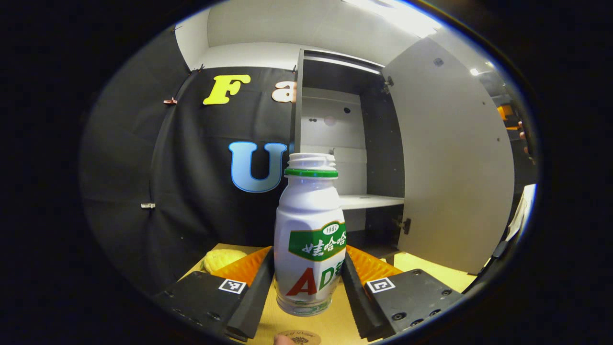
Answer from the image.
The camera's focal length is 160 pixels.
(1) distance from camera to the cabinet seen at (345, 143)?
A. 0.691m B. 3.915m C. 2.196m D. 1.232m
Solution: A.
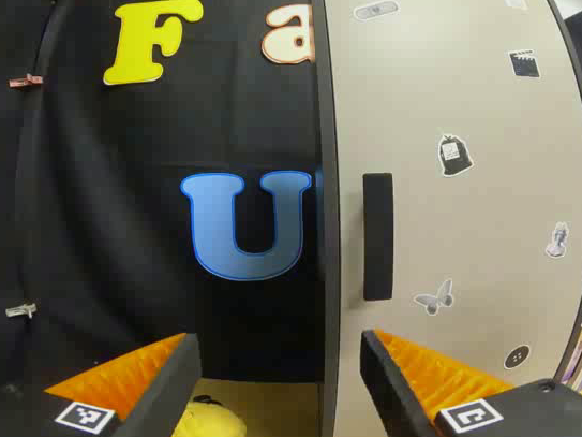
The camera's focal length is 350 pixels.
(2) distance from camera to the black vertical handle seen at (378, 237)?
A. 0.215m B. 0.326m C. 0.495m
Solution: B.
